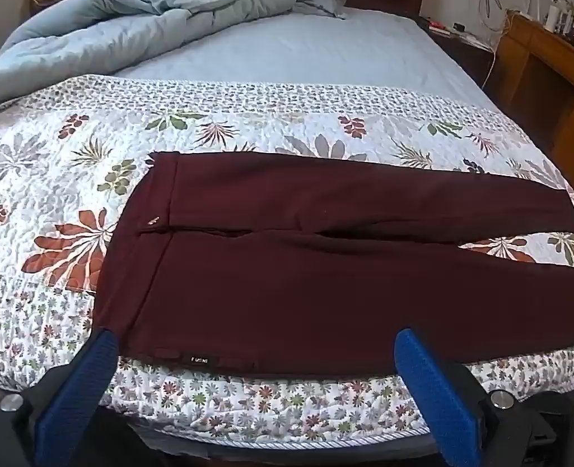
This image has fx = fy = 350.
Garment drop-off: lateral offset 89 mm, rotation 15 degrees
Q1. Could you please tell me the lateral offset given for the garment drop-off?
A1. It is 89 mm.

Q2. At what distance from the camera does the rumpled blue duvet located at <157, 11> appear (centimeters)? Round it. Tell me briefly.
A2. 88 centimeters or so.

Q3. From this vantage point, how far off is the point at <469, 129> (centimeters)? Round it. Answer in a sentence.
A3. That's 69 centimeters.

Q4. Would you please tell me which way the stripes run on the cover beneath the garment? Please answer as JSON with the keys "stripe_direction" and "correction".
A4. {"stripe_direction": null, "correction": "The cover beneath the garment isn't striped; it has a pattern of flowers and leaves."}

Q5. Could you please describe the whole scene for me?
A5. A dark maroon long-sleeved garment is laid out on a bed with a pale floral-patterned cover. A rumpled light blue duvet lies towards the back, and brown wooden furniture stands at the upper right. Two blue gripper fingers reach in from the bottom of the photo.

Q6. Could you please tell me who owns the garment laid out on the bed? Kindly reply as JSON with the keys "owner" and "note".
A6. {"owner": null, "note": "The photo does not show who owns the garment, so I can't tell."}

